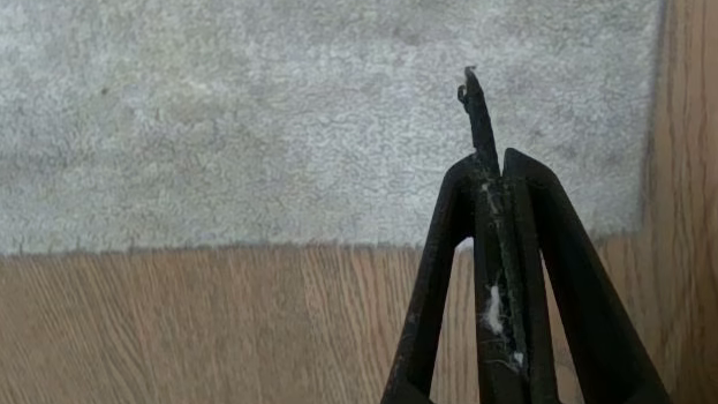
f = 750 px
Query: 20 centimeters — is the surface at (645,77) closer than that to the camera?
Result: Nope.
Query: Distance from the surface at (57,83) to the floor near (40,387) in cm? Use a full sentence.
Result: The estimated distance from the surface at (57,83) to the floor near (40,387) is 24.8 centimeters.
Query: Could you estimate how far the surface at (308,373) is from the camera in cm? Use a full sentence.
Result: The distance between the lens and the surface at (308,373) is 55.5 centimeters.
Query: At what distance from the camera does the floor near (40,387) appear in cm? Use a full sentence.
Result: The range from the camera to the floor near (40,387) is 59.1 centimeters.
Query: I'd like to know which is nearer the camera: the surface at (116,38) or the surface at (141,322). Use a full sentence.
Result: In this photo, of the surface at (116,38) and the surface at (141,322), the one closer to the camera is the surface at (116,38).
